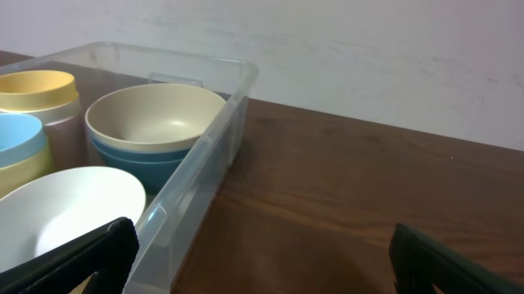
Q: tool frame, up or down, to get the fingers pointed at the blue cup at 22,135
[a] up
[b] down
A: [b]
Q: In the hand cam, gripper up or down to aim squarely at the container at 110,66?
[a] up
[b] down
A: [a]
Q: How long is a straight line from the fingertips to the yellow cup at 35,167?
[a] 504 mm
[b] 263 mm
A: [b]
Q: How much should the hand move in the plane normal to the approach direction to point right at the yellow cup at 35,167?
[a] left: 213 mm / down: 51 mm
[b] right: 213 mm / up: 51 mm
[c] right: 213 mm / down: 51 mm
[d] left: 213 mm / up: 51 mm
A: [a]
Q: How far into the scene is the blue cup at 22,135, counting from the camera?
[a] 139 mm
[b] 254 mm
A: [b]
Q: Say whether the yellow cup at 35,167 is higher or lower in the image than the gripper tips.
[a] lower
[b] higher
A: [b]
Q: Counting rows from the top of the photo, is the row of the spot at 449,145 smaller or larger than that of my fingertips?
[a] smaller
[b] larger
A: [a]
